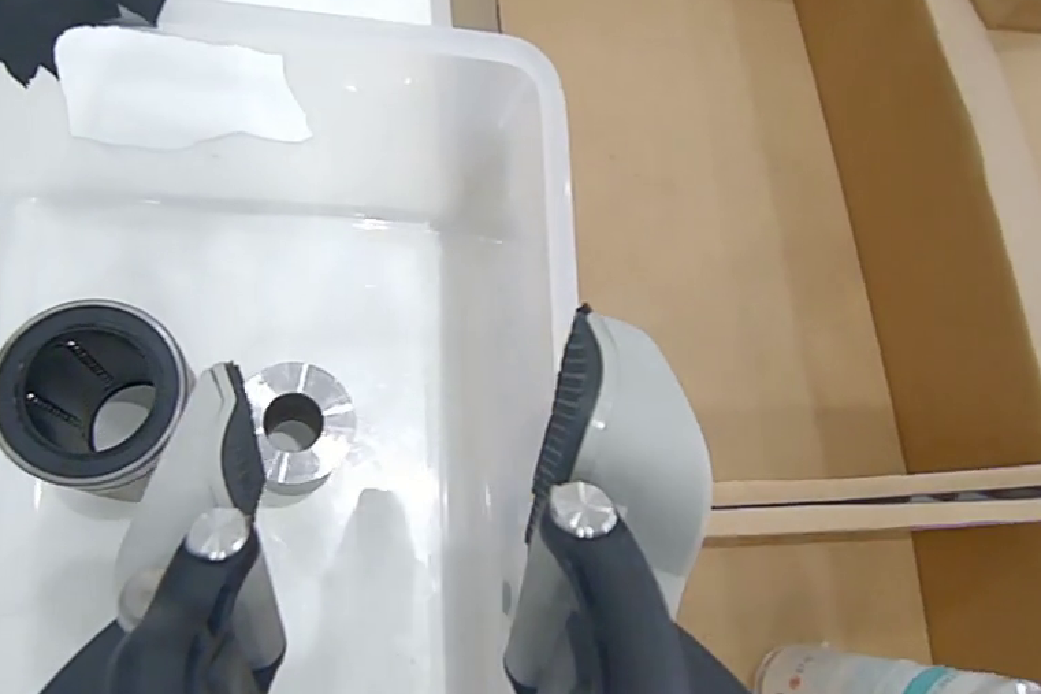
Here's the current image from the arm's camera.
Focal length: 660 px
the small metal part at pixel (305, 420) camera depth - 22 centimeters.
